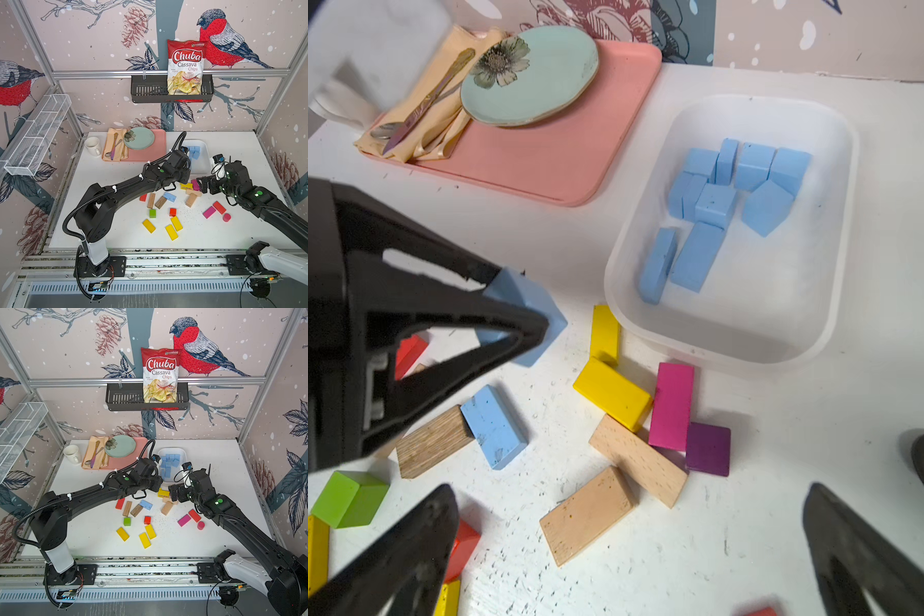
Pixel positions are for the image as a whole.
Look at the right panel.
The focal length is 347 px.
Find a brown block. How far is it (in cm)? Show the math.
Position in the image: (431, 443)
Edges: (399, 464), (466, 422)
Size in the image = sqrt((466 - 399)^2 + (464 - 422)^2) = 79 px
Real size: about 6.2 cm
Distance from the camera = focal length * real size / size in the image = 347 * 6.2 / 79 = 27.2 cm
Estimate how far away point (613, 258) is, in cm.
27.3
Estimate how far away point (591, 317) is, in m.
0.33
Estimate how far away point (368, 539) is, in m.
0.28
